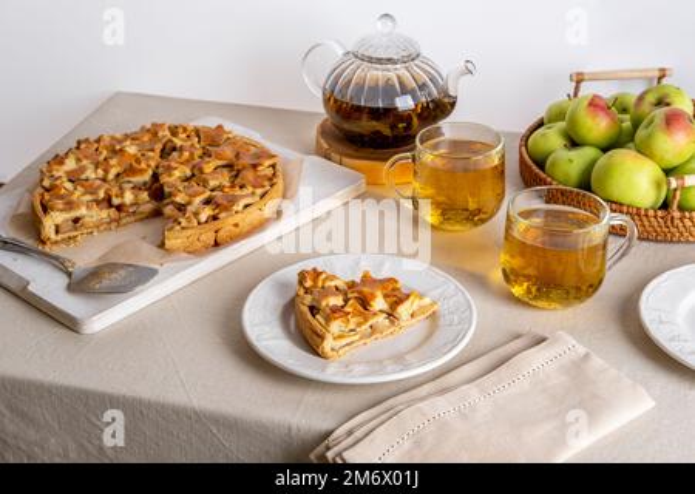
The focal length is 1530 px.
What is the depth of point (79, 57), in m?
1.860
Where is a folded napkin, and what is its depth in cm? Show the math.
Pixel: (496, 409)
Endpoints: (311, 456), (641, 388)
Apparent span = sqrt((641 - 311)^2 + (456 - 388)^2) = 337 px
Physical span: about 27.4 cm
Depth = focal length * physical span / apparent span = 1530 * 27.4 / 337 = 124.4 cm
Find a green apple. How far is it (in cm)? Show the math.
Pixel: (629, 179)
Endpoints: (593, 169), (664, 190)
Apparent span = sqrt((664 - 593)^2 + (190 - 169)^2) = 74 px
Physical span: about 7.0 cm
Depth = focal length * physical span / apparent span = 1530 * 7.0 / 74 = 144.7 cm
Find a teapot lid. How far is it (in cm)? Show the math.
Pixel: (386, 43)
Endpoints: (355, 43), (419, 47)
Apparent span = sqrt((419 - 355)^2 + (47 - 43)^2) = 64 px
Physical span: about 6.5 cm
Depth = focal length * physical span / apparent span = 1530 * 6.5 / 64 = 155.4 cm
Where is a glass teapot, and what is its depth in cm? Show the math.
Pixel: (385, 88)
Endpoints: (305, 81), (456, 93)
Apparent span = sqrt((456 - 305)^2 + (93 - 81)^2) = 151 px
Physical span: about 15.6 cm
Depth = focal length * physical span / apparent span = 1530 * 15.6 / 151 = 158.1 cm
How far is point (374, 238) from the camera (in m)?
1.481
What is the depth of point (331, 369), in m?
1.277
